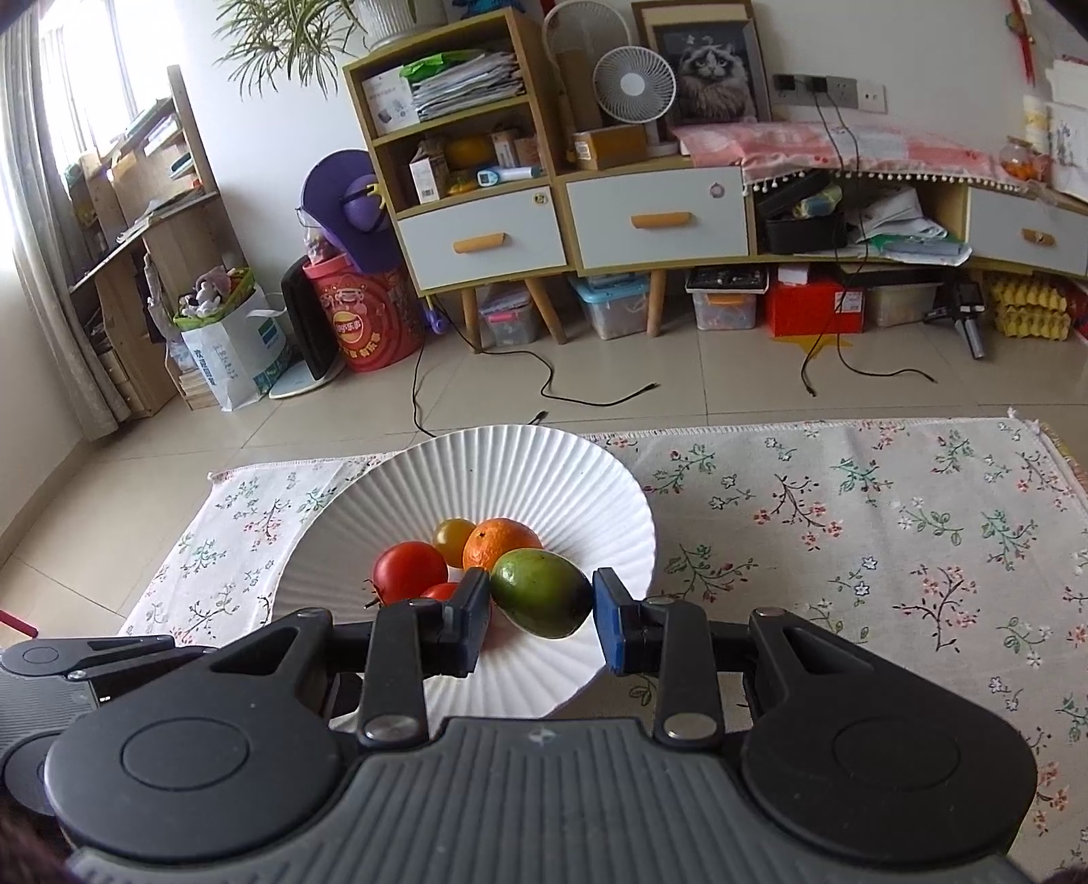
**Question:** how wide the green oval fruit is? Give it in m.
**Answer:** roughly 0.030 metres

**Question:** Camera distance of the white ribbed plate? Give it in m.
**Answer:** roughly 0.291 metres

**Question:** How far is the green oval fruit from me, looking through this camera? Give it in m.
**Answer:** roughly 0.136 metres

